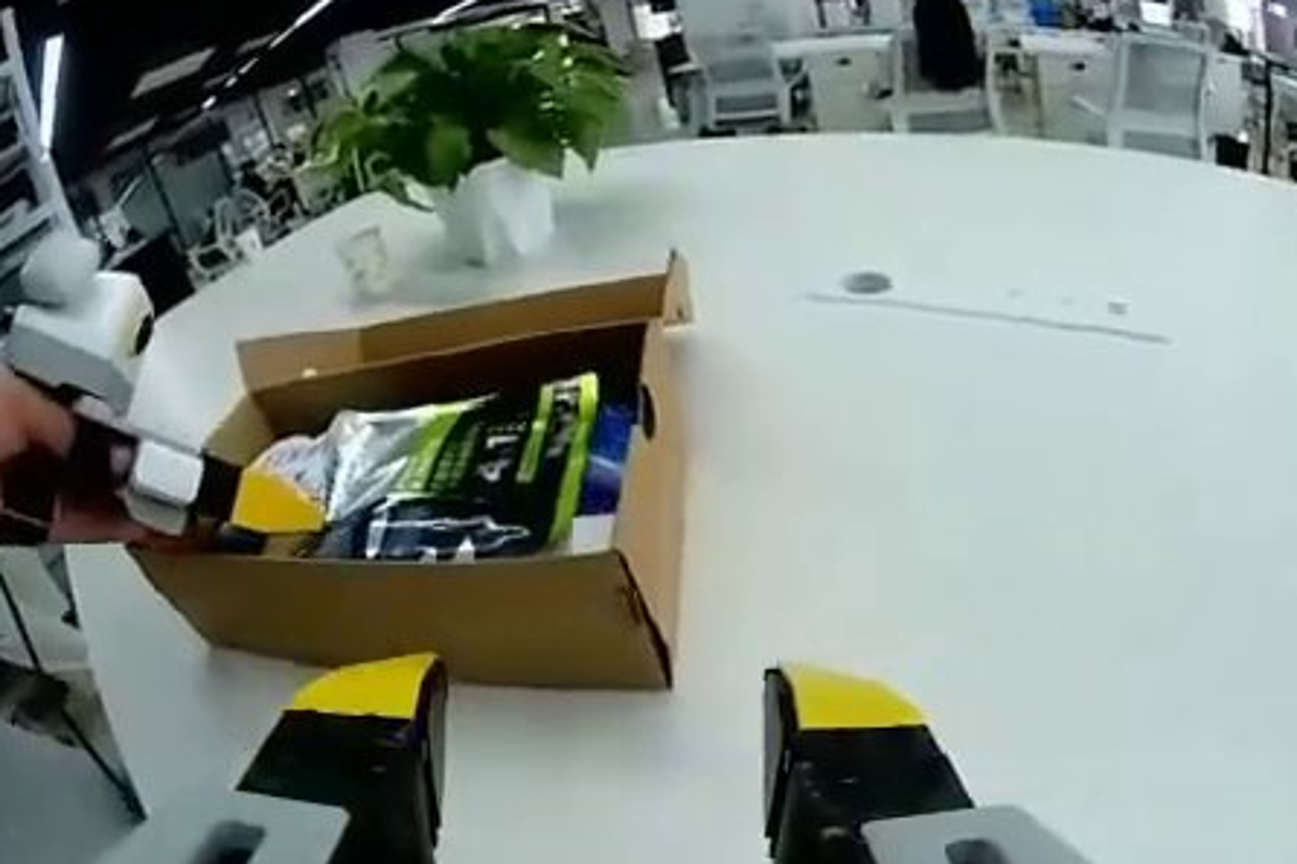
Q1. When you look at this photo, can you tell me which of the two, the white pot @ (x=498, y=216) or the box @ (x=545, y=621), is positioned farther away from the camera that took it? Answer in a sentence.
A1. The white pot is the farther one.

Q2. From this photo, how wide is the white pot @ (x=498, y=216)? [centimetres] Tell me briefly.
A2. roughly 14.0 cm

